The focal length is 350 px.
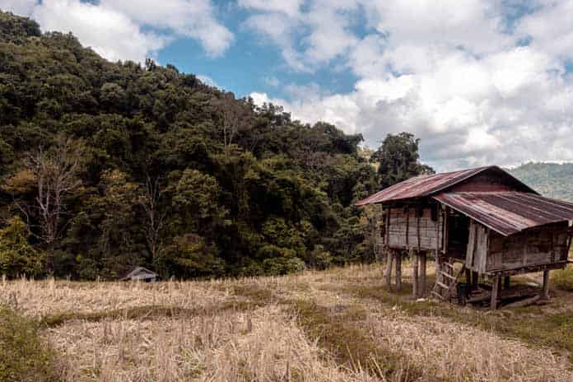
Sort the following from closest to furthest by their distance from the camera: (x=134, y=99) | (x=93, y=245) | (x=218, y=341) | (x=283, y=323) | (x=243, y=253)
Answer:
(x=218, y=341) → (x=283, y=323) → (x=93, y=245) → (x=243, y=253) → (x=134, y=99)

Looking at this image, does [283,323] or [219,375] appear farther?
[283,323]

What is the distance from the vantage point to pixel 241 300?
396 inches

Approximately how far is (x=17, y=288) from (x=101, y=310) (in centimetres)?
369

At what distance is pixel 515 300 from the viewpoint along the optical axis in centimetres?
1150

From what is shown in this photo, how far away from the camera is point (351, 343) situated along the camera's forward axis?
5.87 m

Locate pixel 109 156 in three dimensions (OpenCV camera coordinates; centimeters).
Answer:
(-1150, -215, 2422)

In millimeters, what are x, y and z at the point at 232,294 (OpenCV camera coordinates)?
(-1752, 3492, 11492)

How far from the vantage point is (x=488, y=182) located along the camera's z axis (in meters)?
12.5

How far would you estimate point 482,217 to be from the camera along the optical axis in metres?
9.32

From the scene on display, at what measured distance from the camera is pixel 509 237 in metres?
10.2

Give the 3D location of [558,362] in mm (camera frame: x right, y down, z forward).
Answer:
(4818, 3032, 5446)

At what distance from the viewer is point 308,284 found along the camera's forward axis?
14.7 meters

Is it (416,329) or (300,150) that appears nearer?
(416,329)

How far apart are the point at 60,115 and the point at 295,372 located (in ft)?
95.8

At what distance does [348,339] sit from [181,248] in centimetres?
1793

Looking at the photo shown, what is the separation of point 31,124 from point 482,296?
2853 cm

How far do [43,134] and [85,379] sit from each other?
2463cm

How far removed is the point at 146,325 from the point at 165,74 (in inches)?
1582

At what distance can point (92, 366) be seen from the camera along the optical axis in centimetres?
511

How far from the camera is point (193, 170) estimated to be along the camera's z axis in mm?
24045

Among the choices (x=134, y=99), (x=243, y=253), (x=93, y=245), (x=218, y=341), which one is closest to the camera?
(x=218, y=341)

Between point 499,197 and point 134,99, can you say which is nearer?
point 499,197
